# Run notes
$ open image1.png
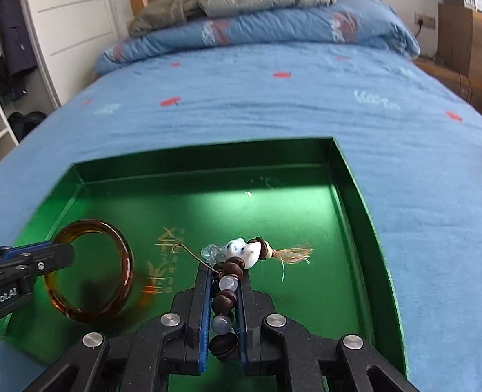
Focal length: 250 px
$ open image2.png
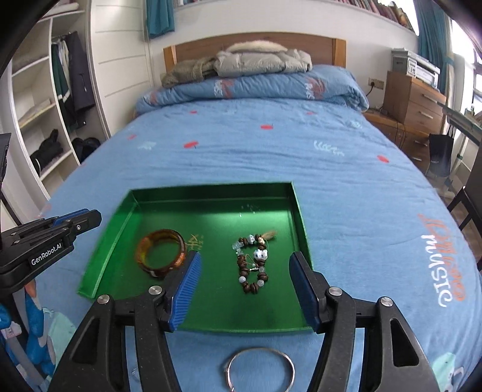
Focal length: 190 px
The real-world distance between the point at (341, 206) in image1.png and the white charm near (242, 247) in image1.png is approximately 11.3 cm.
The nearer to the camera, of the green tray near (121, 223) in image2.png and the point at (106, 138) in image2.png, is the green tray near (121, 223) in image2.png.
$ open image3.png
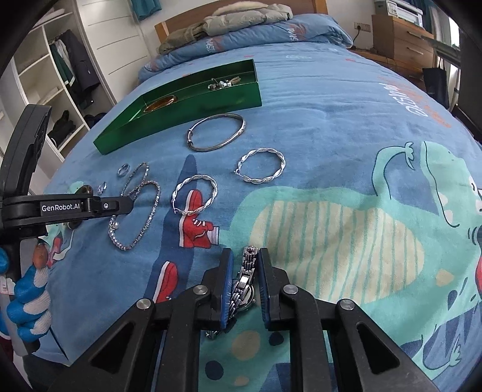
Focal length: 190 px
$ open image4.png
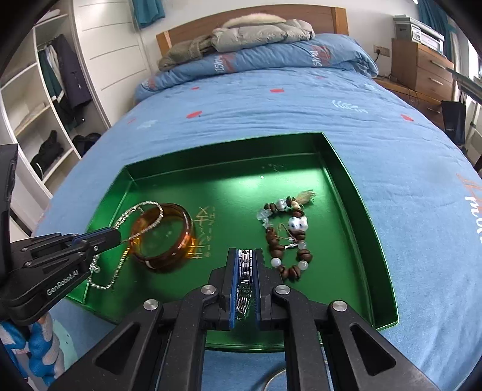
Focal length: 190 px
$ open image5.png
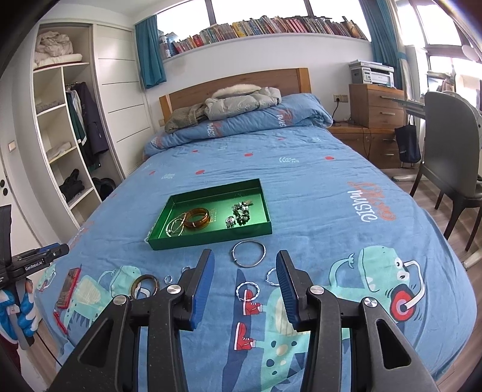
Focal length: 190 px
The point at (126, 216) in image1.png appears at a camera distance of 22.3 cm.
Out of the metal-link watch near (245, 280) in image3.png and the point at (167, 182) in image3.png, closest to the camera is the metal-link watch near (245, 280) in image3.png.
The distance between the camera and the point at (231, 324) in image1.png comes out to 9.2 cm.
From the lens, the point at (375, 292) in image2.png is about 17.5 cm away.
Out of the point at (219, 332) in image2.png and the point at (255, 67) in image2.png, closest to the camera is the point at (219, 332) in image2.png.
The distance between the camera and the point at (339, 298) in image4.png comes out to 11.5 cm.
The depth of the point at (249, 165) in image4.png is 23.3 cm.
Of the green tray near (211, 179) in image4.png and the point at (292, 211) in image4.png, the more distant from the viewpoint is the green tray near (211, 179) in image4.png.
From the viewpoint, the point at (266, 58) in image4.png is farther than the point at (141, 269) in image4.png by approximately 61.3 cm.
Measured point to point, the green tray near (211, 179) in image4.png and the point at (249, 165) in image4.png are 5.3 cm apart.
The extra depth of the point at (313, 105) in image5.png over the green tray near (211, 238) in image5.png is 83.5 cm.
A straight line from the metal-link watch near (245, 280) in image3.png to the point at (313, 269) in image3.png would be 3.9 cm long.
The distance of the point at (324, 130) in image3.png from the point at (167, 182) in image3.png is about 16.0 cm.
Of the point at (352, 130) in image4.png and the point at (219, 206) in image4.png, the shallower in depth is the point at (219, 206) in image4.png.
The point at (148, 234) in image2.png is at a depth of 24.6 cm.
